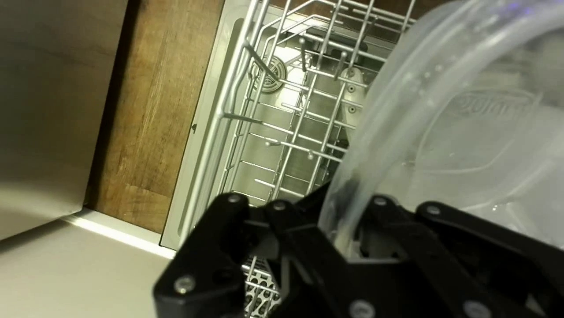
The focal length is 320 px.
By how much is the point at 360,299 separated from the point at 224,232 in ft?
0.176

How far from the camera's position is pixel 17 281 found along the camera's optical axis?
61.7 centimetres

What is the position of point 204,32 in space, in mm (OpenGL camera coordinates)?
(-216, 345, -879)

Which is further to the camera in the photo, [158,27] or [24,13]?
[158,27]

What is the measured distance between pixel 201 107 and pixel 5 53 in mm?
339

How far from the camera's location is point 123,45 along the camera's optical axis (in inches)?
35.50

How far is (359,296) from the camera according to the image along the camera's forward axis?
0.073 meters

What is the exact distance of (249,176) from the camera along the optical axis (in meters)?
0.679

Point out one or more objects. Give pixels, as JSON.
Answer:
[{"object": "container", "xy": [476, 133]}]

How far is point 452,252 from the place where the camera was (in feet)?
0.376

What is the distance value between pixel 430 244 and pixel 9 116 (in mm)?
748

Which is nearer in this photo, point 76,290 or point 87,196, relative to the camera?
point 76,290

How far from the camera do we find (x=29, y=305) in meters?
0.576

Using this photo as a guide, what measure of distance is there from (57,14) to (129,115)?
33.7 cm

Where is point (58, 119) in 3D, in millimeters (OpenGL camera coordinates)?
(-496, 90, -712)

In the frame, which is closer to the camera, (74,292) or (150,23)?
(74,292)

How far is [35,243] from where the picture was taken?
2.437 ft

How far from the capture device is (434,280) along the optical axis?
7.8cm
